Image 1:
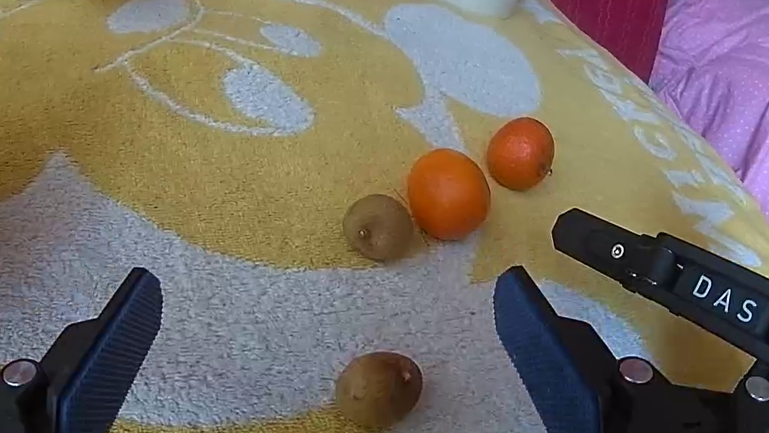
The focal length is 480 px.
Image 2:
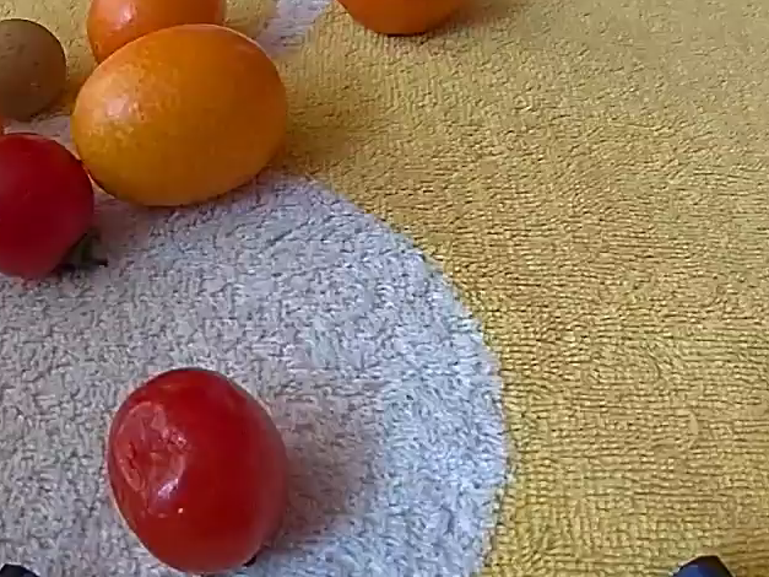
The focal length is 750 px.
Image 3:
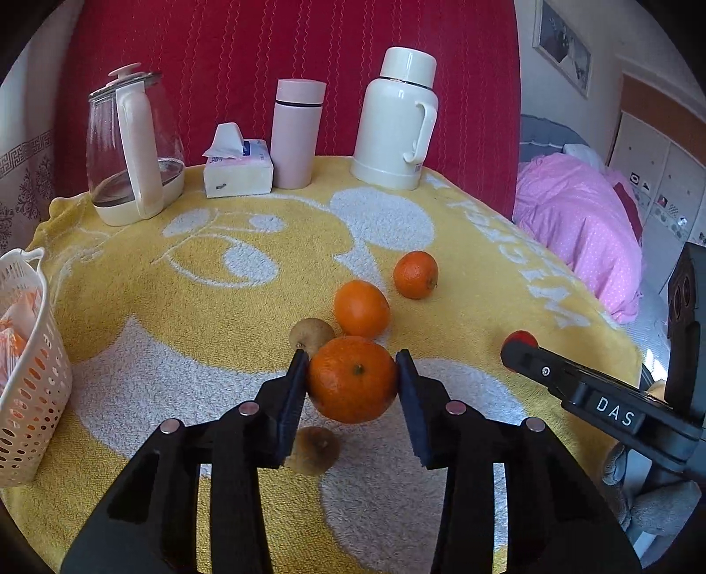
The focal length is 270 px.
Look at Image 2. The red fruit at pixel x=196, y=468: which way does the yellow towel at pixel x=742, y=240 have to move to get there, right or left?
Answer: Left.
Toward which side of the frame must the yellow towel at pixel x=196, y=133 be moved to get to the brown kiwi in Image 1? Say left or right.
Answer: Right.
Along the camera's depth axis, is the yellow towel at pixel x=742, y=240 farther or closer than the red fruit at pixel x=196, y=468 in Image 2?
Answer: Farther.
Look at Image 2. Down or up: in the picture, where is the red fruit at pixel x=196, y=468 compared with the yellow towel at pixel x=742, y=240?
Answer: Down.
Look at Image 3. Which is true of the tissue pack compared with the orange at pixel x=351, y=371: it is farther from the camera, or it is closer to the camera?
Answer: Farther.
